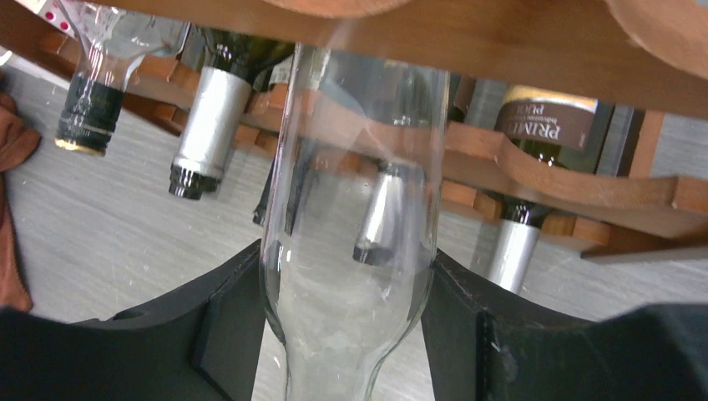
Along the viewing direction, how far away is point (32, 69)?
A. 160 mm
B. 265 mm
C. 97 mm
D. 440 mm
-> D.
Depth of point (219, 365) from the viewer?
A. 57 mm
B. 37 mm
C. 89 mm
-> C.
Does the gap between the lens and point (26, 227) exceed 900 mm?
A. Yes
B. No
-> B.
Estimate how far from the lens point (459, 339) is.
A. 90 mm
B. 174 mm
-> A.
which one is more distant point (590, 215) or point (272, 229)
A. point (590, 215)
B. point (272, 229)
-> A.
What's the distance to point (57, 86) from the camera position?
A. 698 mm
B. 445 mm
C. 284 mm
-> B.
